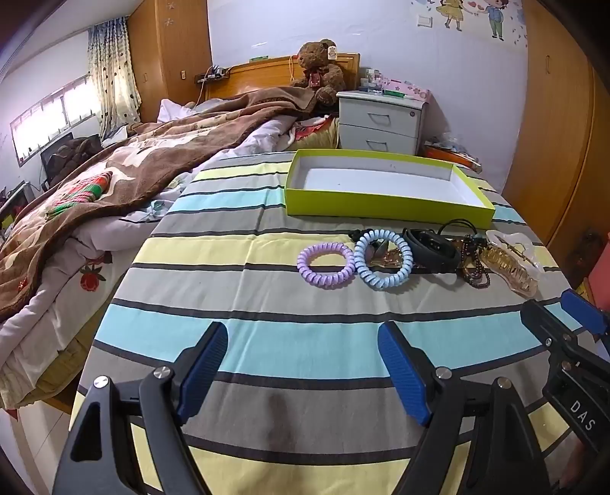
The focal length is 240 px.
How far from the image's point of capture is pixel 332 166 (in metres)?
0.366

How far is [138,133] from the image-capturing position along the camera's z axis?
4.491ft

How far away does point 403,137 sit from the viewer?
2.915 ft

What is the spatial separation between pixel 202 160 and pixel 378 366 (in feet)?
2.212

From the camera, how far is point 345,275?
19.9 cm

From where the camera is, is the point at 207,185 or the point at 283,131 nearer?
the point at 207,185

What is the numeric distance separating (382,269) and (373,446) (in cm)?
15.2

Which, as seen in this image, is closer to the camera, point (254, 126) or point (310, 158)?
point (310, 158)

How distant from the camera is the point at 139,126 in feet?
4.513

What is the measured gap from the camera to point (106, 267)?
1.356ft

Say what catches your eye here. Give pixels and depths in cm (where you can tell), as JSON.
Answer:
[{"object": "black wristband", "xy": [431, 248]}, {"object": "purple coil hair tie", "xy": [326, 261]}, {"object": "rumpled brown blanket", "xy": [114, 171], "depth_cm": 63.6}, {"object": "teddy bear", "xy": [320, 72], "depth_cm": 96.4}, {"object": "white nightstand", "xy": [381, 122], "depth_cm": 89.4}, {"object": "blue coil hair tie", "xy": [383, 276]}]

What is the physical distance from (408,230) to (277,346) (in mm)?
164

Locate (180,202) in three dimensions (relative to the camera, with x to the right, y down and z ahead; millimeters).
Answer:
(-186, -92, 319)

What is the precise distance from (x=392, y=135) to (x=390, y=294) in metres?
1.010

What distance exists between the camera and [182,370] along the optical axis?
7.3 cm

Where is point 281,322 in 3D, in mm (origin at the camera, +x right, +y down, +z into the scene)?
(-15, 46, 175)

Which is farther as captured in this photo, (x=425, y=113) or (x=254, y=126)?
(x=425, y=113)

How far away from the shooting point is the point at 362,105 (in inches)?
34.54
